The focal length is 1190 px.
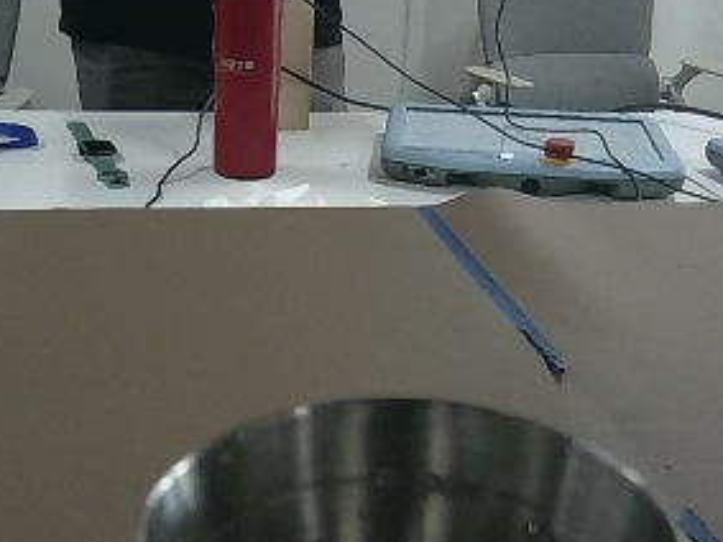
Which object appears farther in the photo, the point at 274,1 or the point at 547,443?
the point at 274,1

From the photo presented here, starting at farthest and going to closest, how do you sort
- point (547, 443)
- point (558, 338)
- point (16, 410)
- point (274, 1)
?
point (274, 1) > point (558, 338) > point (16, 410) > point (547, 443)

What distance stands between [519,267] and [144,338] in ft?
0.75

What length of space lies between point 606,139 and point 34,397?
34.80 inches

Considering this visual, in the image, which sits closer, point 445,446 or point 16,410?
point 445,446

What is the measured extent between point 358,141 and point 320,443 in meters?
1.11

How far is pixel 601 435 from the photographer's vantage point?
49.8 centimetres

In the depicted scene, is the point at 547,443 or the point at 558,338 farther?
the point at 558,338

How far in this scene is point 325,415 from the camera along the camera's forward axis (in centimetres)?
22.7

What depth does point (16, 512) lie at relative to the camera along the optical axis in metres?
0.41

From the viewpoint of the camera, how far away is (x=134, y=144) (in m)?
1.26

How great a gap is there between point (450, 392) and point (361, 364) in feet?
0.15

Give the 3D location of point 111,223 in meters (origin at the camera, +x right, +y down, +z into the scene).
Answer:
(-0.151, -0.029, 0.710)

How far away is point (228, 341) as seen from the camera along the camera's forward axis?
0.56 metres

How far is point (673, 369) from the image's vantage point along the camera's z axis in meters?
0.56

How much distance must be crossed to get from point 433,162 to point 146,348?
0.66m

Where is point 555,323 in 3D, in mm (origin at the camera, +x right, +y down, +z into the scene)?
(97, 26, 606)

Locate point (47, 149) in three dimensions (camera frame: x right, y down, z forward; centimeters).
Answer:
(-32.9, -12.7, 122.5)

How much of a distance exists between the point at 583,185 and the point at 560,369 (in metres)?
0.63

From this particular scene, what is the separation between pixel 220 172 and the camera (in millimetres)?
1168

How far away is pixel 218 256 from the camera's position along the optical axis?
66.8 centimetres

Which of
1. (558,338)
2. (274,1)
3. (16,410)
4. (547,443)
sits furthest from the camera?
(274,1)

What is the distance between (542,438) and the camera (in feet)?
0.73
